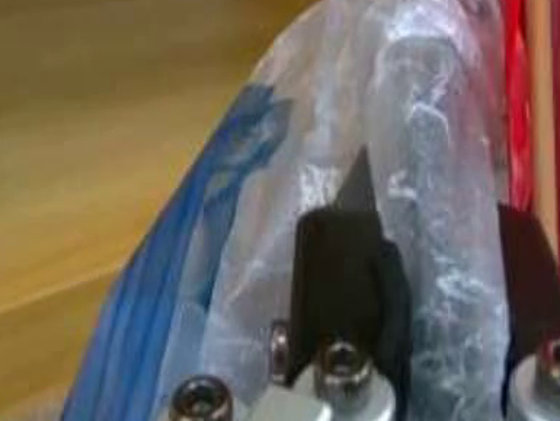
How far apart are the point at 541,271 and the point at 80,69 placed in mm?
665

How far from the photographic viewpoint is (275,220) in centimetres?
15.2

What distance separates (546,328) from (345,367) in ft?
0.106

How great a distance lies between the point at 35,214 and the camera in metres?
0.587

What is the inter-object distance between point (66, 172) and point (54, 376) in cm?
13.1

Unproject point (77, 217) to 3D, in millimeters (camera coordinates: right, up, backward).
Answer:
(-164, -5, -595)

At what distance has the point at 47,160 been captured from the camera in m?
0.630

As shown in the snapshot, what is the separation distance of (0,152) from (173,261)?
1.670ft

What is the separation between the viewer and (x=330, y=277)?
11.6 cm

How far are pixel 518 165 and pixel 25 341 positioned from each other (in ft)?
1.568

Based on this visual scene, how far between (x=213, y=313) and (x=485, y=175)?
60mm

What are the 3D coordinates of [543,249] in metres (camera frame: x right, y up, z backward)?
(0.046, -0.005, -0.120)

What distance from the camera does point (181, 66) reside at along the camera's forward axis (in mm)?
771

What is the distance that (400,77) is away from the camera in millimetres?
135

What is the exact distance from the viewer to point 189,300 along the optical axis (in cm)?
15.6

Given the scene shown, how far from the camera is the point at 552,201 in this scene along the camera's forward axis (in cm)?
14.1

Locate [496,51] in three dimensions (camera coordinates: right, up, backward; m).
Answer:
(0.046, 0.025, -0.146)

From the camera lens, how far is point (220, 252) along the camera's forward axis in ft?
0.521
